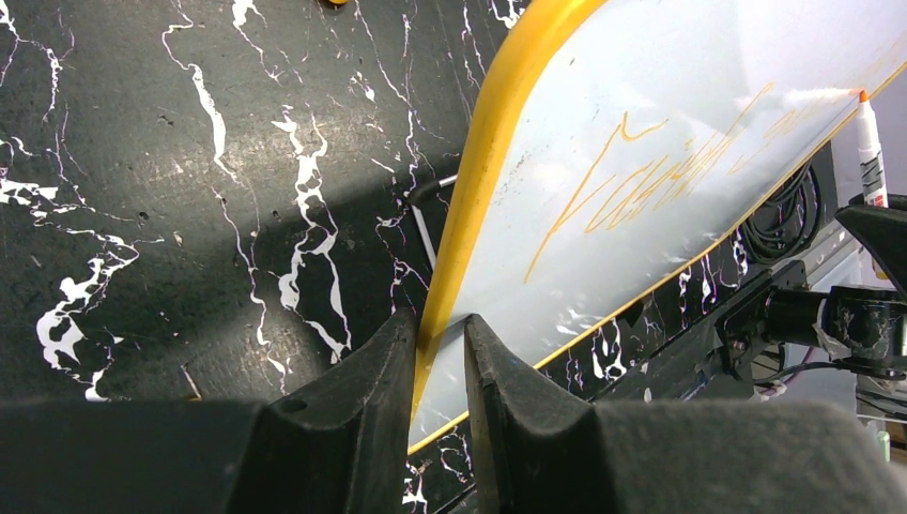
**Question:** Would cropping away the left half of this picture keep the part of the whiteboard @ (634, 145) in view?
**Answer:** Yes

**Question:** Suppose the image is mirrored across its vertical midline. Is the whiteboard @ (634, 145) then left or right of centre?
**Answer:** Left

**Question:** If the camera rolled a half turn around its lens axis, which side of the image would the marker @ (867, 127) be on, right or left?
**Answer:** Left

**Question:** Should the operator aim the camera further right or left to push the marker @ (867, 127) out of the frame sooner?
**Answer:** Left

